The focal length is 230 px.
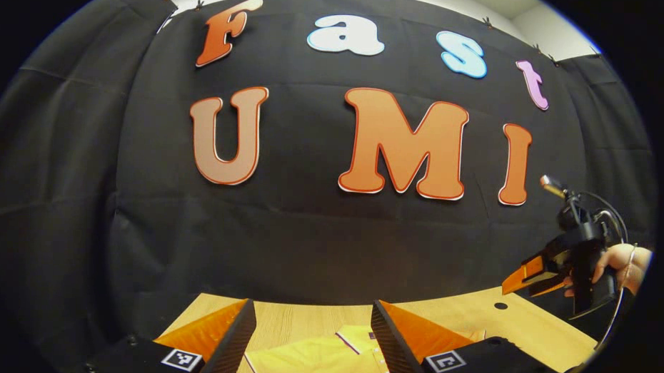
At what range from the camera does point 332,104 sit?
0.57 metres

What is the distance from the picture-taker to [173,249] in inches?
22.05

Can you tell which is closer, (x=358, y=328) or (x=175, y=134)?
(x=358, y=328)

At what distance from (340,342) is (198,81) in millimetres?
937

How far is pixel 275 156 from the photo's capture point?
1.912 feet

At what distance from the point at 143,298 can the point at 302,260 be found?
0.61m

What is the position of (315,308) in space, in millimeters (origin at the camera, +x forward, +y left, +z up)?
(580, 44, -405)

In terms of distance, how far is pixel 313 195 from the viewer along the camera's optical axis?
0.59 metres

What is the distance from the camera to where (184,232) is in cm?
57.5

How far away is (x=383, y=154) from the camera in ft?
1.90

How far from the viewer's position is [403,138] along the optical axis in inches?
22.49

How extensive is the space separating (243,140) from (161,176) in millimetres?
299

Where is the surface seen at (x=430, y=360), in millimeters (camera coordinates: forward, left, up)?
(57, -41, -75)

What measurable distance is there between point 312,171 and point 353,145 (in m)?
0.13

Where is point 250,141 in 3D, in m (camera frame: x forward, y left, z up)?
(0.580, 0.216, 0.142)

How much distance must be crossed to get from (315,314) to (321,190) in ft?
1.30

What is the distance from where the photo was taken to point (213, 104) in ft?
1.90

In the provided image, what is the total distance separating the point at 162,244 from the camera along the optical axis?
0.55 m

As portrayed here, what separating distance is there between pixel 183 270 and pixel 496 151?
107.5 cm
